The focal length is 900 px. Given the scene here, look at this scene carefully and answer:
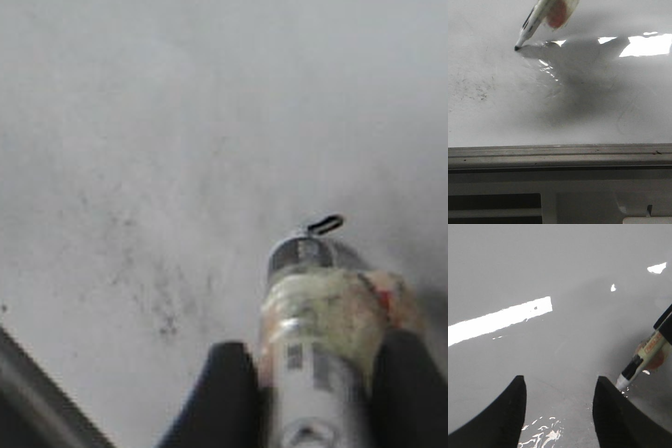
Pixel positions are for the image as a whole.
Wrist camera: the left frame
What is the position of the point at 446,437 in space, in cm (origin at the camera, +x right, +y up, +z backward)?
(2.1, -2.0, -8.6)

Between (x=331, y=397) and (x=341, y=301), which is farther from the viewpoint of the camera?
(x=341, y=301)

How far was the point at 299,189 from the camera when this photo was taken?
0.214 meters

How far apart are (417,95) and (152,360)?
0.123 m

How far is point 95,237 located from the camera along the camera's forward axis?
0.275 m

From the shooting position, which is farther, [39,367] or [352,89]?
[39,367]

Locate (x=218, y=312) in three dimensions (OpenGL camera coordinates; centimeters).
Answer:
(-0.1, -2.4, -24.5)

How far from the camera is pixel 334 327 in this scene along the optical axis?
11.3 centimetres

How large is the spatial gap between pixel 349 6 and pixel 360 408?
12.1 centimetres

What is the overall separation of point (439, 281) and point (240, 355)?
3.78 inches

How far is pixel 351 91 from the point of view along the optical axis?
7.79 inches

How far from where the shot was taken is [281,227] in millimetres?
222

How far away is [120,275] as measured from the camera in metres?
0.271

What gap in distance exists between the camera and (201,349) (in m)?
0.254

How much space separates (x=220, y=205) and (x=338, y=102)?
0.049m

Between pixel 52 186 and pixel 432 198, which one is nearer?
pixel 432 198

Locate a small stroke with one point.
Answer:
(325, 225)

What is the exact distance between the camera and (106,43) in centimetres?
25.1
